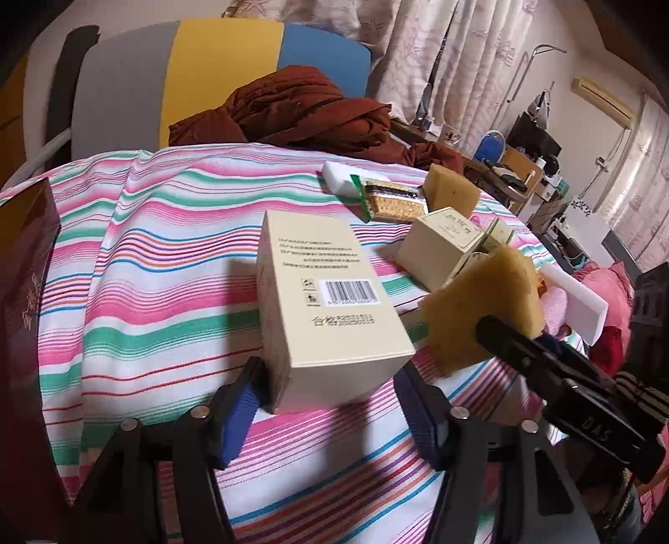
The distance between the lens and the striped table near 159,234 is 6.1 inches.
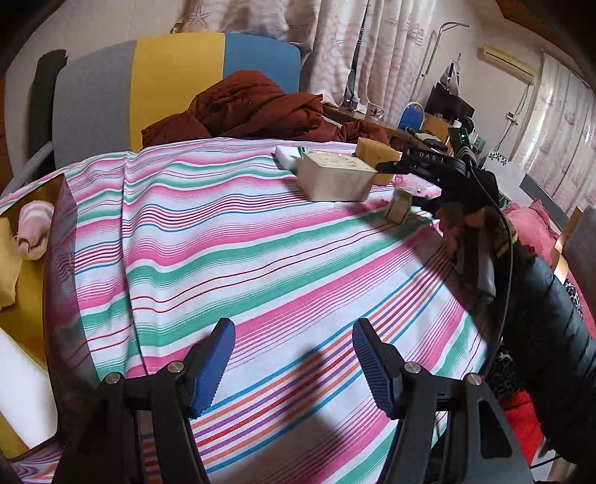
The distance between the lens and the cream box near 335,177 is 10.5 inches.
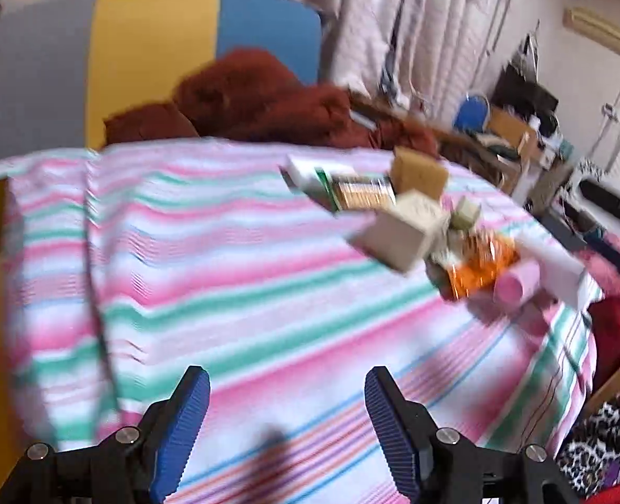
The distance between the lens and the orange packet near 477,270 is 11.4 inches.
